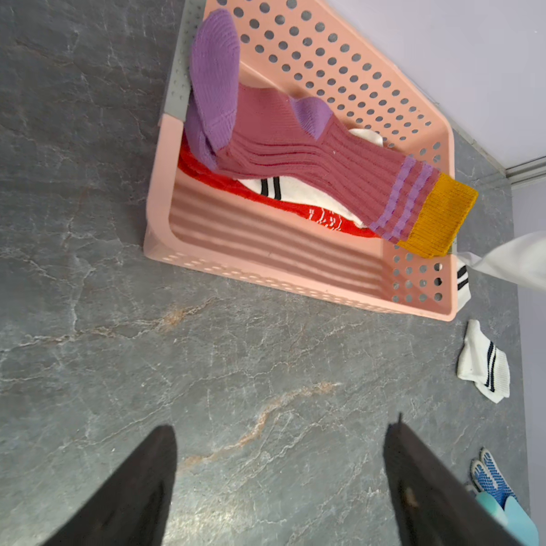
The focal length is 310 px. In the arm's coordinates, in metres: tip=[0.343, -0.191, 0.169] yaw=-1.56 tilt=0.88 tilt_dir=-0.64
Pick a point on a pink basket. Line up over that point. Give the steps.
Pink basket: at (211, 232)
Going straight down, the gripper lands at: (146, 381)
Gap right in the image ~ 0.041 m
Gap up in the image ~ 0.107 m
Image right, in the arm's axes = (cos(yaw), sin(yaw)) = (cos(-1.56), sin(-1.56)) = (0.011, -1.000)
Image up, in the arm's axes = (-sin(yaw), cos(yaw)) = (1.000, 0.011)
Move = gap right * image right + gap up * image up = 0.041 * (0.011, -1.000) + 0.107 * (1.000, 0.011) = (0.107, -0.040) m
New position = tip + move = (0.343, -0.191) + (0.107, -0.040) = (0.450, -0.231) m
Length of the move = sqrt(0.107**2 + (-0.040)**2) = 0.114 m
Lined up before moving (within 0.02 m)? 0.114 >= 0.02, so no
